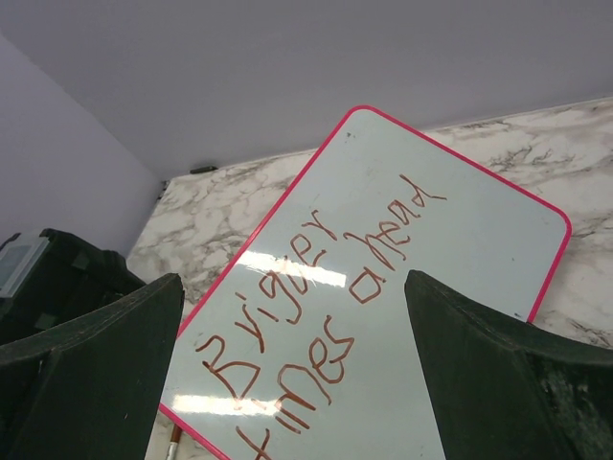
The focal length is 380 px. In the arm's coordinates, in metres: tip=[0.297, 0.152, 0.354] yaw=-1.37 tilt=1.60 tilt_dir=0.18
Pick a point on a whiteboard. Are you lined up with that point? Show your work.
Whiteboard: pixel (294, 364)
Where the gripper would land if lowered vertically: (445, 452)
Error right in the image ≈ -0.109 m
Error up in the image ≈ 0.066 m
Image right, in the arm's axes = (cos(yaw), sin(yaw)) = (cos(-1.37), sin(-1.37)) = (0.199, -0.980)
Image up, in the arm's axes = (-sin(yaw), cos(yaw)) = (0.980, 0.199)
Move = error right * image right + error up * image up = -0.109 * (0.199, -0.980) + 0.066 * (0.980, 0.199) = (0.043, 0.120) m
New position = tip + move = (0.297, 0.152) + (0.043, 0.120) = (0.340, 0.272) m
Distance to move = sqrt(0.043^2 + 0.120^2) = 0.127 m
Lined up (within 0.02 m)? 0.127 >= 0.02, so no
